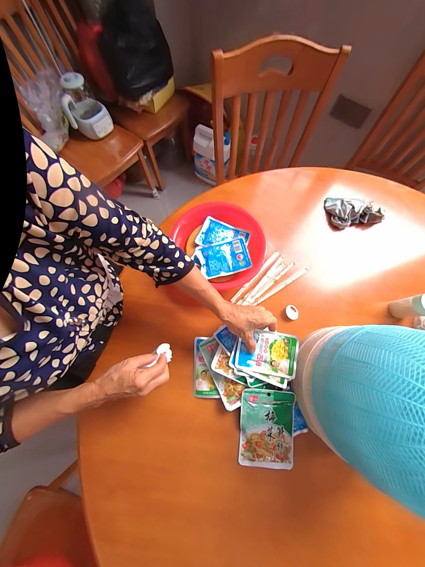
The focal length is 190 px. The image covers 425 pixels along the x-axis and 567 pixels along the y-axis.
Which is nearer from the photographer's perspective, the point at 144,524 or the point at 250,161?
the point at 144,524

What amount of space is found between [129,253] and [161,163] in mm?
1461

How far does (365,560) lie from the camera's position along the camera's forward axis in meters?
0.358

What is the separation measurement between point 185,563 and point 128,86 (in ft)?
5.495

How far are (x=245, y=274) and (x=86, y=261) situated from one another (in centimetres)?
31.8

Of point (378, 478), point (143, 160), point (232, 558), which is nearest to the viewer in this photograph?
point (378, 478)

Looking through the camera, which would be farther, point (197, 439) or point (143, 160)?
point (143, 160)

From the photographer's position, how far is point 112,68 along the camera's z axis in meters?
0.941

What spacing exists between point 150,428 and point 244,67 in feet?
3.278

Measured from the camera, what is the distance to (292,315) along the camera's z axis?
473 millimetres

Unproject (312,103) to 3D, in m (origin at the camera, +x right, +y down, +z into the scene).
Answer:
(0.374, -0.675, 0.715)

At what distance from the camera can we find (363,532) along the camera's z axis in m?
0.368

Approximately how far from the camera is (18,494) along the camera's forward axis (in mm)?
1273

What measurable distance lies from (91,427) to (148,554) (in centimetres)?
24.2

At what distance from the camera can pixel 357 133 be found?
0.931m

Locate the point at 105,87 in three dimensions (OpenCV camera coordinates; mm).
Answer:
(-591, -1078, 1046)

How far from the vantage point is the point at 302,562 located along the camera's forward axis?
348 mm

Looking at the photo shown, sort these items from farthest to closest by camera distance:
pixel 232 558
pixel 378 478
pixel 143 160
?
pixel 143 160 > pixel 232 558 > pixel 378 478

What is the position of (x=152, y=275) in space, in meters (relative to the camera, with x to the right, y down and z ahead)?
(-0.112, -0.015, 0.356)

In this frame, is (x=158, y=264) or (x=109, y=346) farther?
(x=109, y=346)

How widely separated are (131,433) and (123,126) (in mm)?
1525

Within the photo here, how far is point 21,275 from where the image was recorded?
0.205 metres

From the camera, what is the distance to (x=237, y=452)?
39.4cm
